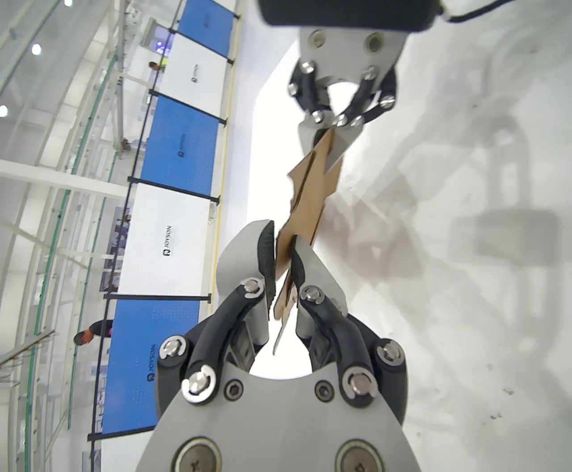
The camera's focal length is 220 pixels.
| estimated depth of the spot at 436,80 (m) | 0.20 |
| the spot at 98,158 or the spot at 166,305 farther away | spot at 98,158 |
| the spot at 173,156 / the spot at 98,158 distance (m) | 3.01 |
